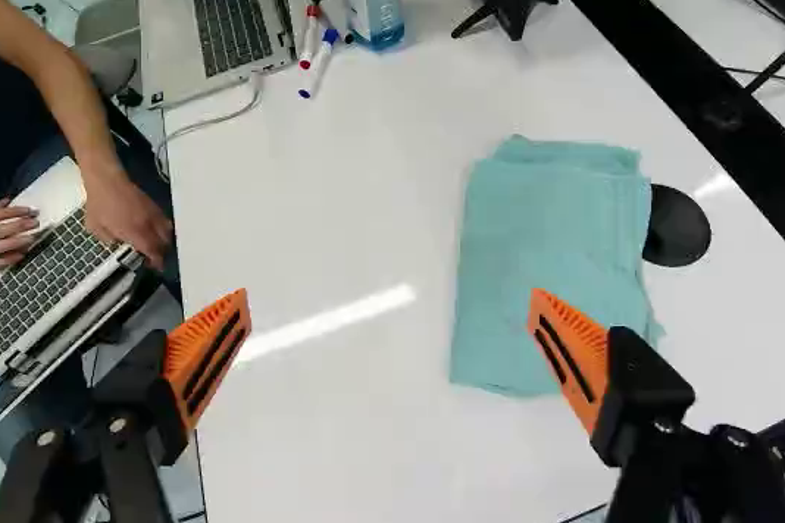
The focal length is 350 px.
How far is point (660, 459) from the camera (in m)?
0.093
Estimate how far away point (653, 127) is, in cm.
39.5
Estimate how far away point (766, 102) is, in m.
0.384
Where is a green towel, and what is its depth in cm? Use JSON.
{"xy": [556, 212], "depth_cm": 35.1}
